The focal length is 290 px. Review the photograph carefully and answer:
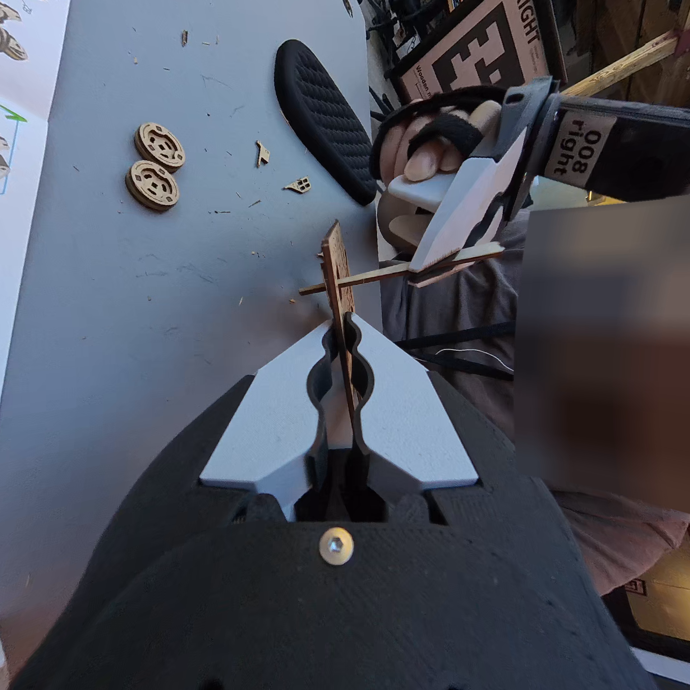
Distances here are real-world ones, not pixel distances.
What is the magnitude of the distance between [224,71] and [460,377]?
1.299 ft

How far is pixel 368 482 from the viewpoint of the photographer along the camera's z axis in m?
0.074

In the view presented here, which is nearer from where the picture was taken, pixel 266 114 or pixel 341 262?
pixel 341 262

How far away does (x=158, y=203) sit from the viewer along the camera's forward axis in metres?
0.171

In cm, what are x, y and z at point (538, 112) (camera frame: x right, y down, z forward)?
(10.8, -12.9, 16.1)

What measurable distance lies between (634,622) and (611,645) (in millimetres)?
4329

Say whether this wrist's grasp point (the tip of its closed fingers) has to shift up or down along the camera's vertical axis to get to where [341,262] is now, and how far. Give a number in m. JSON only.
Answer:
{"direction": "up", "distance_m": 0.028}

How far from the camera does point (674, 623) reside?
2764 mm

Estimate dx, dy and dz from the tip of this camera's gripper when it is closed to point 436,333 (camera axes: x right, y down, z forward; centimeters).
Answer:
(13.2, -0.2, 26.1)

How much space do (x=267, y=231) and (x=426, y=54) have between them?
2.412ft

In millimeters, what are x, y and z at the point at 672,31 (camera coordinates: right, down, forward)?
(4064, -3899, 3596)

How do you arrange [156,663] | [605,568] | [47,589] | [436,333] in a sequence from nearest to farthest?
[156,663] < [47,589] < [605,568] < [436,333]

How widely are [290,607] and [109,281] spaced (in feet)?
0.570

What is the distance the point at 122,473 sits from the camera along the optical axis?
142 millimetres

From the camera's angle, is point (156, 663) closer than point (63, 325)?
Yes

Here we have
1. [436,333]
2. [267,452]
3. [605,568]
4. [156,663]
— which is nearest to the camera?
[156,663]

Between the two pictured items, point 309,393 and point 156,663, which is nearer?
point 156,663

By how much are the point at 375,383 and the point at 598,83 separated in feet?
19.925

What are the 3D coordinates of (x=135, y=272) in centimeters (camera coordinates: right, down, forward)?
(-11.8, -4.0, 16.2)

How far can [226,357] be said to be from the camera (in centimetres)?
19.8

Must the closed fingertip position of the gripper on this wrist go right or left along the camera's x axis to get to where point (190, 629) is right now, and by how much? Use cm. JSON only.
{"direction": "left", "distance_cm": 2.2}

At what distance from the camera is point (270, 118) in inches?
11.13

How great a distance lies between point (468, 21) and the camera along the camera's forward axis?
602 millimetres

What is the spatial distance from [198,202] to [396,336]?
0.970 ft

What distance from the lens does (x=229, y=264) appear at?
0.700ft

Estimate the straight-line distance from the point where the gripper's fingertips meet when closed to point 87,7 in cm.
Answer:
23.4

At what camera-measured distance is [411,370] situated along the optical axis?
3.82 inches
